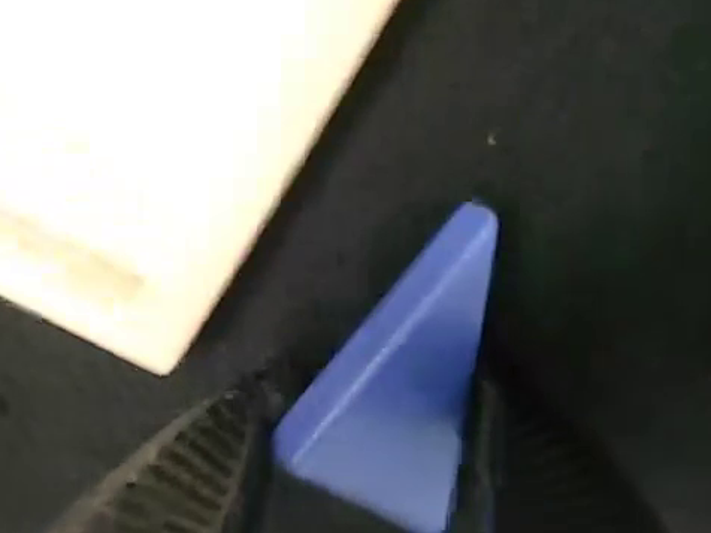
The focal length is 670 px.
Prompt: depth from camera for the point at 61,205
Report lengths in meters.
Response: Around 0.10 meters

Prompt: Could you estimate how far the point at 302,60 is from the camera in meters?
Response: Around 0.09 meters

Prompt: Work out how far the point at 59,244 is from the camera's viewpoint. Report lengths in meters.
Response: Around 0.10 meters

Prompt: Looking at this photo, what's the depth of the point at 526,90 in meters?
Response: Around 0.09 meters

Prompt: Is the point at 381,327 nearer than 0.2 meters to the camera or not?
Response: Yes

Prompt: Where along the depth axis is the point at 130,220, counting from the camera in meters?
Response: Around 0.10 meters

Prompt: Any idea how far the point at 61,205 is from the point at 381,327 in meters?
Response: Around 0.05 meters

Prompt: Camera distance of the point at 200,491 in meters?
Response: Around 0.09 meters

